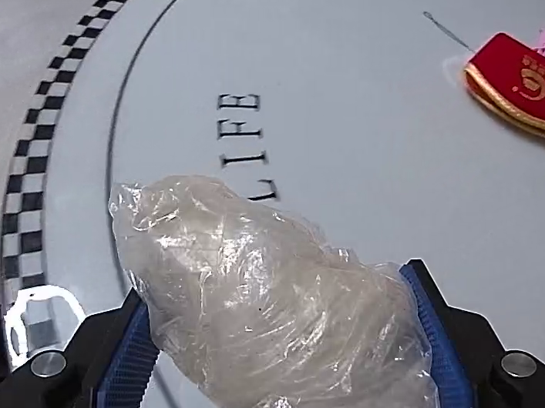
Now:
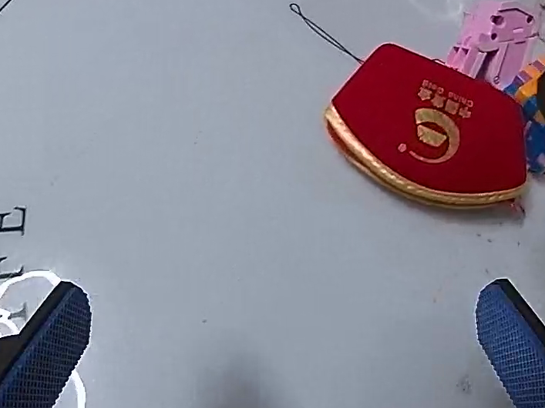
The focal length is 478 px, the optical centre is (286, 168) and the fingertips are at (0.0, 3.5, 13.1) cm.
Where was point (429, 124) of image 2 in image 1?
[530, 77]
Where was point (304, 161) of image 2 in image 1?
[444, 99]
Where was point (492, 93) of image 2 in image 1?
out of view
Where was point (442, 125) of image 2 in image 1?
[537, 79]
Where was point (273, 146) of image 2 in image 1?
[425, 87]
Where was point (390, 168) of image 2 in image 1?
[507, 100]
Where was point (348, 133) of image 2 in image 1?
[481, 78]
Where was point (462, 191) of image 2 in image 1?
out of view
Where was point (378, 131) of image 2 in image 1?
[499, 77]
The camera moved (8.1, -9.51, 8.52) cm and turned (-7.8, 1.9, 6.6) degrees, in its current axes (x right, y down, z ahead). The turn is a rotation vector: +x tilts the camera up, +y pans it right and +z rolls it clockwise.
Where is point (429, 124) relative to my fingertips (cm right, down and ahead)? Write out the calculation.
Match in image 1: (530, 77)
Lens distortion: too large to triangulate
Estimated depth ≈ 18.4 cm
Right of the camera ≈ 5.7 cm
Down from the camera ≈ -1.7 cm
Offset = (right, down, depth) - fingertips = (5.7, -1.7, 18.4) - (0.0, 3.5, 13.1) = (5.7, -5.2, 5.3) cm
If I closed now, would that point be between the fingertips? no
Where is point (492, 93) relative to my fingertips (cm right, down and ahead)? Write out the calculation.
Match in image 1: out of view, so can't triangulate
Estimated depth ≈ 19.1 cm
Right of the camera ≈ 8.9 cm
Down from the camera ≈ -3.2 cm
Offset = (right, down, depth) - fingertips = (8.9, -3.2, 19.1) - (0.0, 3.5, 13.1) = (8.9, -6.7, 6.0) cm
If I closed now, would that point be between the fingertips? no
